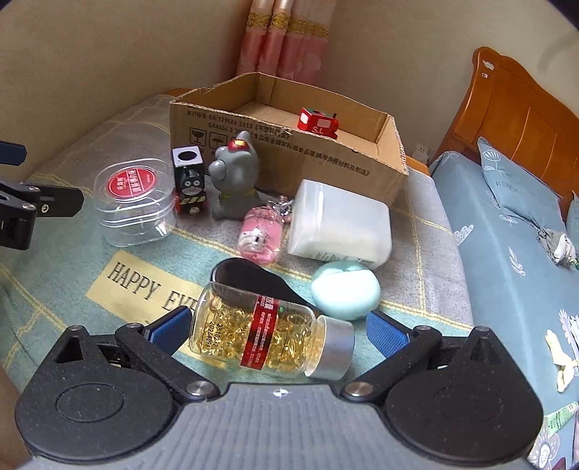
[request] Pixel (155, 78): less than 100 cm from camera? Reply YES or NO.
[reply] YES.
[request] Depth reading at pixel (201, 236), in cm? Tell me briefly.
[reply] Looks like 22.6 cm.
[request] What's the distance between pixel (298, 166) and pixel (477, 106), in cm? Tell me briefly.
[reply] Somewhere around 121.2 cm.
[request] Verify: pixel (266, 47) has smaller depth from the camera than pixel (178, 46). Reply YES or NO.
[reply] NO.
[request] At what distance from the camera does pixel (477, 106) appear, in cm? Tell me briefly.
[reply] That's 85.8 cm.
